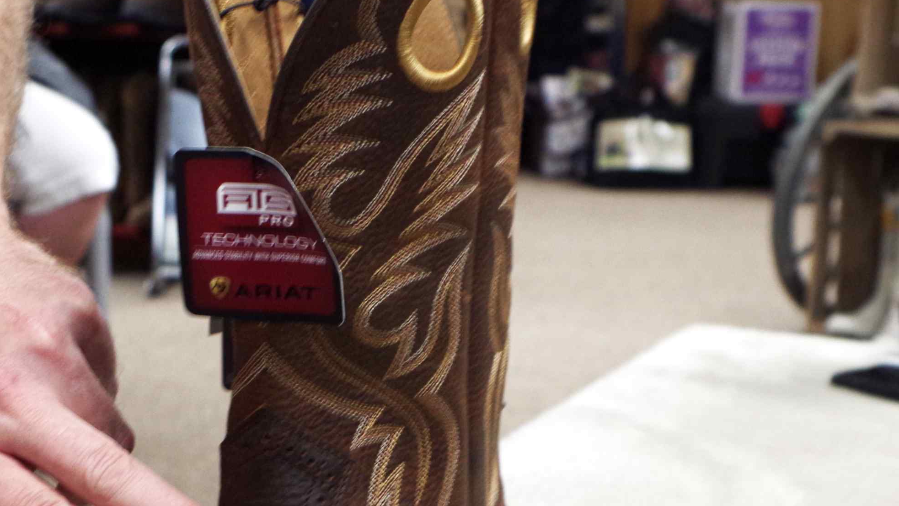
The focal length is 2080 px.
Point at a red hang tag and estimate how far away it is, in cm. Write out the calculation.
Pixel: (251, 242)
Endpoints: (181, 150), (313, 323)
Apparent size = √((313 - 181)² + (323 - 150)²) = 218 px
Actual size ≈ 8.4 cm
Distance from the camera = focal length × actual size / apparent size = 2080 × 8.4 / 218 = 80.1 cm
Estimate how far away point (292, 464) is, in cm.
82.9
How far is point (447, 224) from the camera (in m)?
0.834
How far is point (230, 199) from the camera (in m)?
0.798
